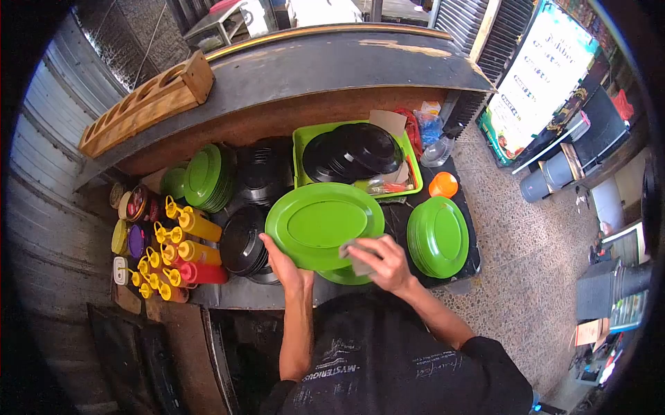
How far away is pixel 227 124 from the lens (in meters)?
0.637

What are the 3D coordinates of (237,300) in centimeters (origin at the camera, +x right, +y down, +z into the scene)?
(-31.3, 30.6, 58.6)

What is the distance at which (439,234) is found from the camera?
0.552 metres

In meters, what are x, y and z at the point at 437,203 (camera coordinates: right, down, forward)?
(0.317, -0.008, 0.604)

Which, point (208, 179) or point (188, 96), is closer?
point (188, 96)

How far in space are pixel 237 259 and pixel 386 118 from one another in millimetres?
809

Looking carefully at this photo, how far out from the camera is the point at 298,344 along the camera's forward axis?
1.178ft

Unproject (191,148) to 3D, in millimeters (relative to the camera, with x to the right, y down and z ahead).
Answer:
(-545, -219, 656)

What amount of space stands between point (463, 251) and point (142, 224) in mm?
1067

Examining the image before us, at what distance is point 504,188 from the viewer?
1.474m

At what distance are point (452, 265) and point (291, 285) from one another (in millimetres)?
455

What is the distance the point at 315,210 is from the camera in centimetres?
40.2

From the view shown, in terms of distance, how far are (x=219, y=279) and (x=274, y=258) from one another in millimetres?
375

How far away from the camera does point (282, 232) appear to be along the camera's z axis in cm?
39.8

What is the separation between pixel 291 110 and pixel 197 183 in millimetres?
402

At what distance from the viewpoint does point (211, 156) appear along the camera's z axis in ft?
2.083

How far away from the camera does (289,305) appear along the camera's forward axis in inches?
14.40

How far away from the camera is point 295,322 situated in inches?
14.42

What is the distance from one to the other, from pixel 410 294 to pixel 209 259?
0.550 m
